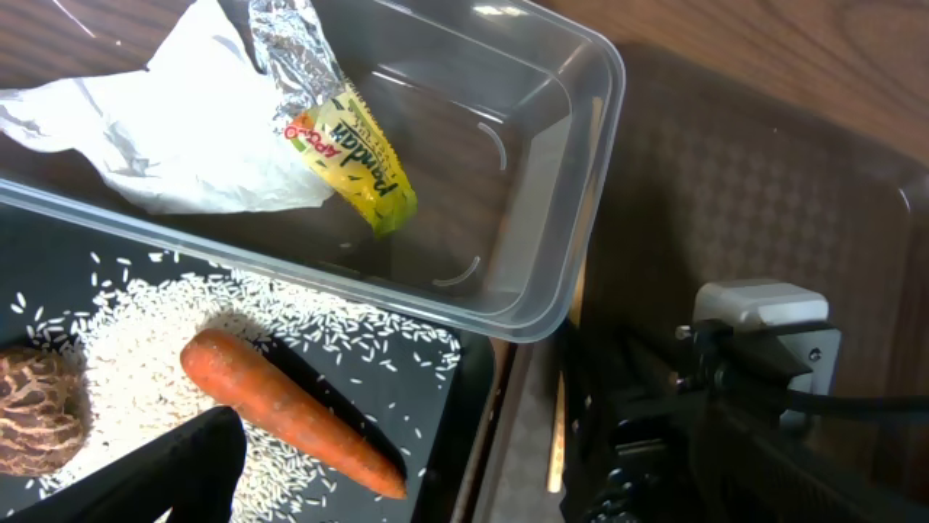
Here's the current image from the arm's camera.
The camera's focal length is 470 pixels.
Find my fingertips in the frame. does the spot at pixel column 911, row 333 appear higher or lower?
higher
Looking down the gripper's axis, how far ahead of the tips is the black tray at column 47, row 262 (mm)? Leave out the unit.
134
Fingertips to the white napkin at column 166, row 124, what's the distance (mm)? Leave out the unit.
227
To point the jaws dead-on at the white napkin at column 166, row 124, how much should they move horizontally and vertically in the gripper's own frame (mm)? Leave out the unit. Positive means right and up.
(-150, 32)
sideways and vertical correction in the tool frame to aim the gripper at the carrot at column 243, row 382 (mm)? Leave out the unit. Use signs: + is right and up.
(-106, -76)
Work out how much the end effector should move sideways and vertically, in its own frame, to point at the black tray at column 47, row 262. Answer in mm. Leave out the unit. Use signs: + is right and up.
(-206, -28)
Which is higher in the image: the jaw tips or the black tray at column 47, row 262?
the black tray at column 47, row 262
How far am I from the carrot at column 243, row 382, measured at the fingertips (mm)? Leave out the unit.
166
